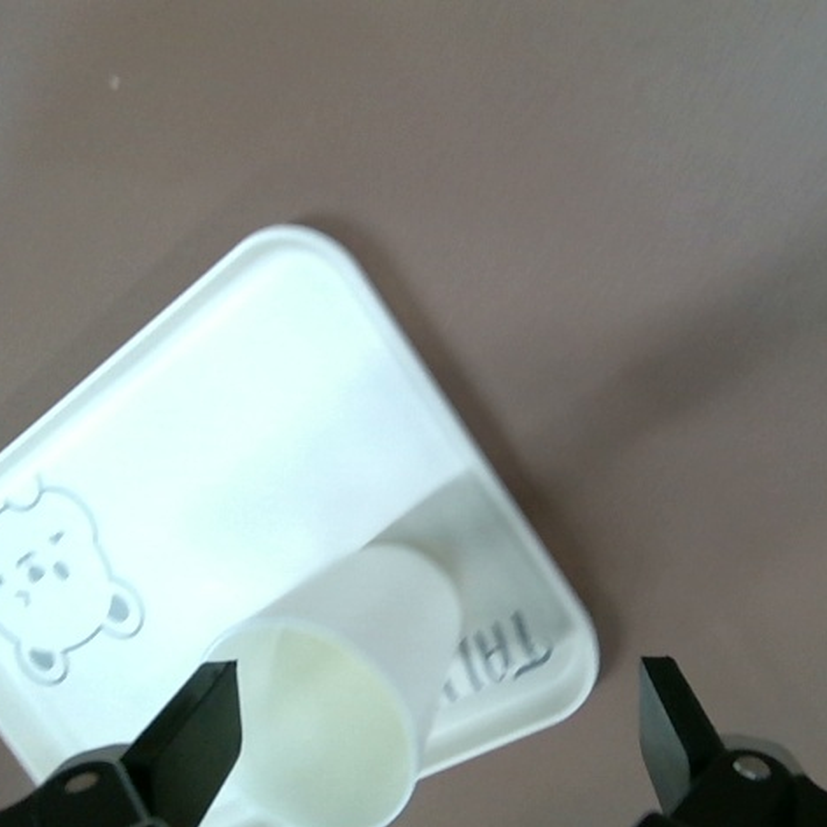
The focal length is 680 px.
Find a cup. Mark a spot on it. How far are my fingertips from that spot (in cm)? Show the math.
Where the fingertips would meet: pixel (439, 670), depth ≈ 16.4 cm
Cup: pixel (346, 657), depth ≈ 21.2 cm
Forward = object depth - fingertip depth = 21.2 - 16.4 = 4.8 cm
Right of the fingertips ≈ -3.3 cm
Down from the fingertips ≈ 1.4 cm
Straight-line distance = √(forward² + right² + down²) = √(4.8² + (-3.3)² + 1.4²) = 6.0 cm
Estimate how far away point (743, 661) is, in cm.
25.3
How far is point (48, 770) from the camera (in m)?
0.36
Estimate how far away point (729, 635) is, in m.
0.25
